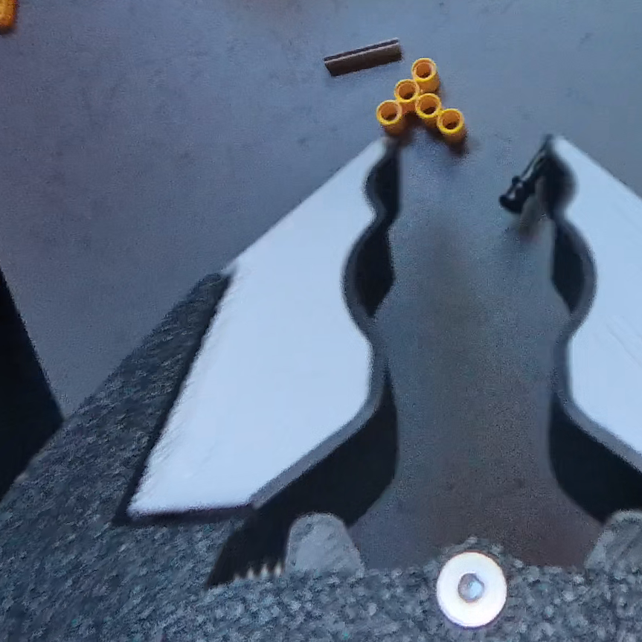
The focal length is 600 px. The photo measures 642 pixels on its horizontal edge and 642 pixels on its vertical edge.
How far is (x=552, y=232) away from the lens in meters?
0.154

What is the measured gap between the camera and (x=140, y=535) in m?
0.071

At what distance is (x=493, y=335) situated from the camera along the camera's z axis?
159 millimetres

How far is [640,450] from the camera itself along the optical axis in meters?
0.064

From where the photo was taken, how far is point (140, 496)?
7.4 cm

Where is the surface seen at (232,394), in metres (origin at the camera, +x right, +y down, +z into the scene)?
(-0.009, 0.008, 0.082)

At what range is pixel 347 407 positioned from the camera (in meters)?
0.076

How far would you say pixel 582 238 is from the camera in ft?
0.303

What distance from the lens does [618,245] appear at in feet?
0.295

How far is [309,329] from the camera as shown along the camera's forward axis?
0.288 feet
